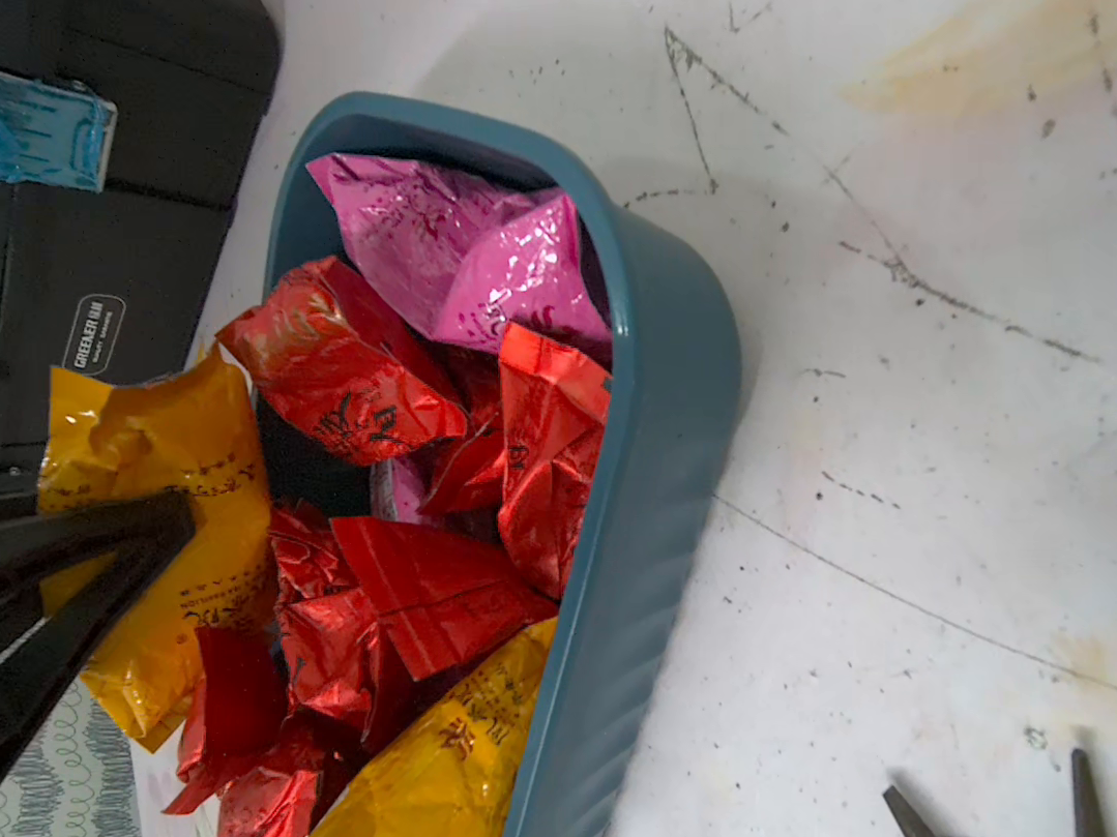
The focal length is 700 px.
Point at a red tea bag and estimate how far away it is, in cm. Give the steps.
Location: (325, 348)
Opposite edges: (291, 423), (406, 328)
Apparent size = √((406 − 291)² + (423 − 328)²) = 149 px
Physical size ≈ 4.6 cm
Depth = focal length × physical size ÷ apparent size = 700 × 4.6 ÷ 149 = 21.6 cm
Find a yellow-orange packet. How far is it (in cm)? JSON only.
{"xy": [421, 808], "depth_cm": 17.5}
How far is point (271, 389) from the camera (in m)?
0.208
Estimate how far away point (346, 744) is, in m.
0.214
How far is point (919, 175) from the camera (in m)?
0.164
